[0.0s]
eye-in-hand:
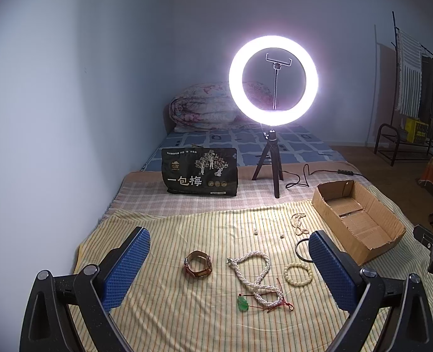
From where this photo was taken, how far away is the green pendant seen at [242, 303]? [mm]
290 mm

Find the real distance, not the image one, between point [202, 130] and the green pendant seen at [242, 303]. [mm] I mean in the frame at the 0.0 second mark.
1161 mm

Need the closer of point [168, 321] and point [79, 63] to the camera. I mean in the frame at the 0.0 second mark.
Point [168, 321]

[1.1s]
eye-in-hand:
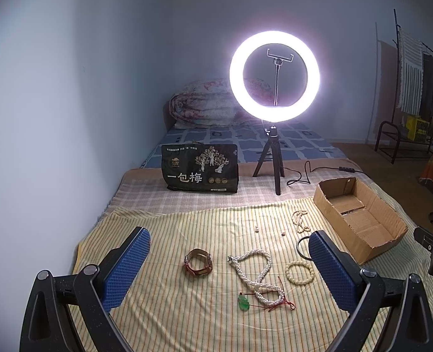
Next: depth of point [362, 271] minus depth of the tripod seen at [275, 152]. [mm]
-503 mm

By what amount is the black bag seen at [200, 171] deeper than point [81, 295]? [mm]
529 mm

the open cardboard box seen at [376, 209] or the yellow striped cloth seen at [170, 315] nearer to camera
The yellow striped cloth

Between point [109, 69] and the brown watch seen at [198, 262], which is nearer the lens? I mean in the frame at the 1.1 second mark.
The brown watch seen at [198, 262]

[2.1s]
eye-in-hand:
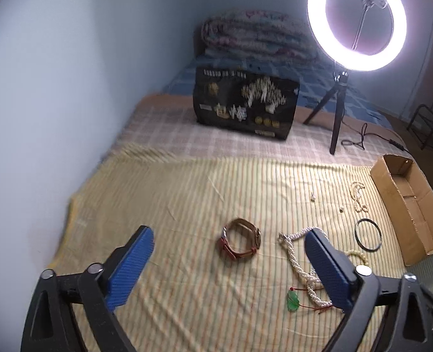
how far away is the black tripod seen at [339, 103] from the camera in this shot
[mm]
366 mm

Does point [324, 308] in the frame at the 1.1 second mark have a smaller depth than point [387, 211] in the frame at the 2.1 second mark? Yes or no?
Yes

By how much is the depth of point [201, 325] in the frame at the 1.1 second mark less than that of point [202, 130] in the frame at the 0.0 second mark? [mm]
1054 mm

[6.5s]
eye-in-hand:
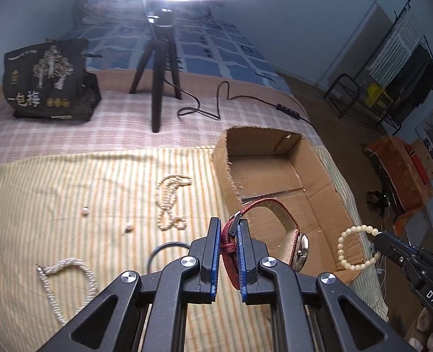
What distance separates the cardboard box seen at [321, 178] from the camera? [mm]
296 mm

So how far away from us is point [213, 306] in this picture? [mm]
190 mm

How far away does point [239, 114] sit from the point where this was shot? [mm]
406 mm

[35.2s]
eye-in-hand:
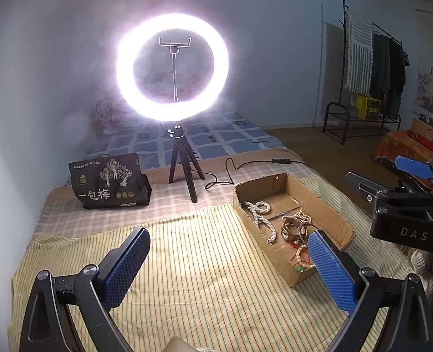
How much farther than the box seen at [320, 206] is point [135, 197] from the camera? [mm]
85 mm

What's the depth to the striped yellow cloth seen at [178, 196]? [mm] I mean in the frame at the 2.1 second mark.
324 mm

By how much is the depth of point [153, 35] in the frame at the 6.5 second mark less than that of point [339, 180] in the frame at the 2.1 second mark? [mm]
129 mm

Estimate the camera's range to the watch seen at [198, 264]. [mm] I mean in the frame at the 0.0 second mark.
378 mm

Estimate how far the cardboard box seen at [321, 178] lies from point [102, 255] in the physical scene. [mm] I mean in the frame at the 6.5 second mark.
344 mm

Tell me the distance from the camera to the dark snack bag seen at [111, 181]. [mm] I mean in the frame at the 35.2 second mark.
465 mm

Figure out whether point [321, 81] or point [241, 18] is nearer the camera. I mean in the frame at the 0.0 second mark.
Point [241, 18]

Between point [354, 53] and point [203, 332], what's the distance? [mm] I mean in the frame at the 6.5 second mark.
2449 mm

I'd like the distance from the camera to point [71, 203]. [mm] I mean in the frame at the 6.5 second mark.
201 mm

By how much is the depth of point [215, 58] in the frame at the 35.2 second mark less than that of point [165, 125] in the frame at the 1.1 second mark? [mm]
861 mm

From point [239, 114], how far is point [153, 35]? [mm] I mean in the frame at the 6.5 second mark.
246 mm

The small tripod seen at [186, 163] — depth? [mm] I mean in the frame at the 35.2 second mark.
507 mm

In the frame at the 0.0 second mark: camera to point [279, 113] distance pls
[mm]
512 mm

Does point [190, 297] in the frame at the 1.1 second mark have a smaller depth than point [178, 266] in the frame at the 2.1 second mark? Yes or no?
No

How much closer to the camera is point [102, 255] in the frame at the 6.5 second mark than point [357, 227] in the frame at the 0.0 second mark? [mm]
219 mm

